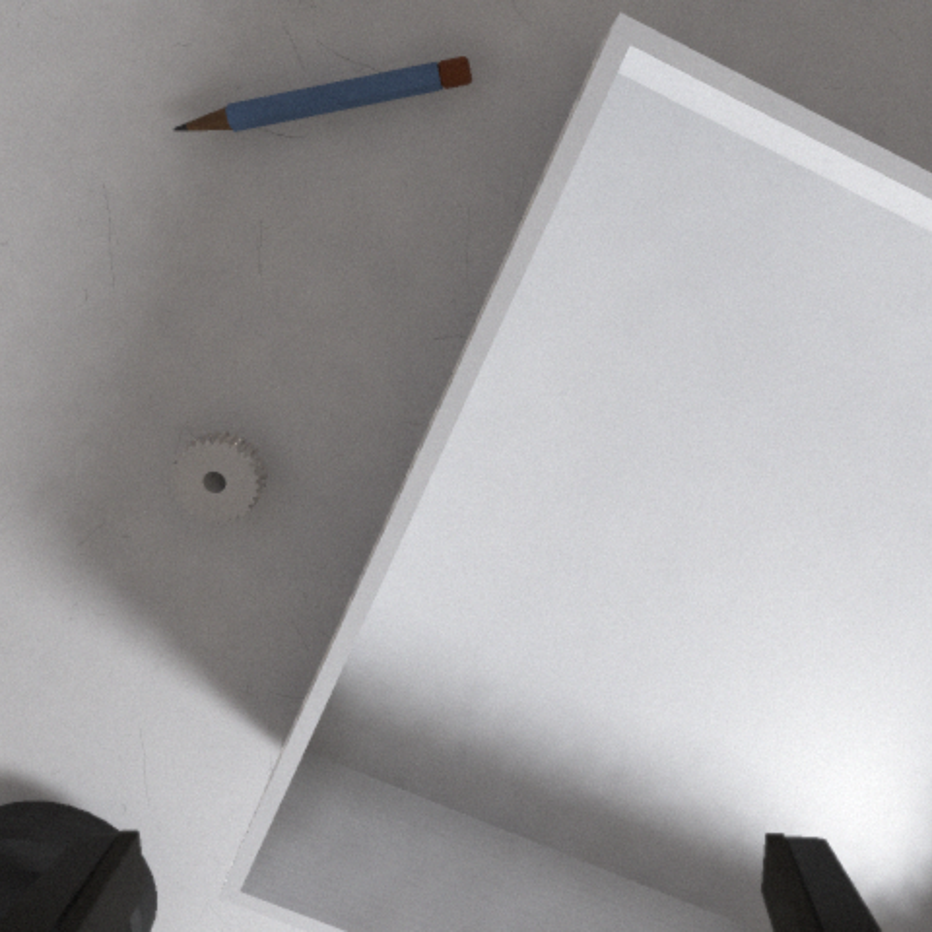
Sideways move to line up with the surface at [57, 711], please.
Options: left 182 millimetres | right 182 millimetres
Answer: left 182 millimetres
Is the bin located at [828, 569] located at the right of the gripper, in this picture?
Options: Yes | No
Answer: Yes
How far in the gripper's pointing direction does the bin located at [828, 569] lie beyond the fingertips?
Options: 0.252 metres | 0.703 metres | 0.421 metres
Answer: 0.252 metres
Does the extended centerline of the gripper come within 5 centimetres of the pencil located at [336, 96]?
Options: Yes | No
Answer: No
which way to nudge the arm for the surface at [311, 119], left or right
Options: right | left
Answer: left
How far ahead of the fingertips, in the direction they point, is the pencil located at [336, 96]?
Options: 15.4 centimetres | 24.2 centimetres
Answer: 24.2 centimetres
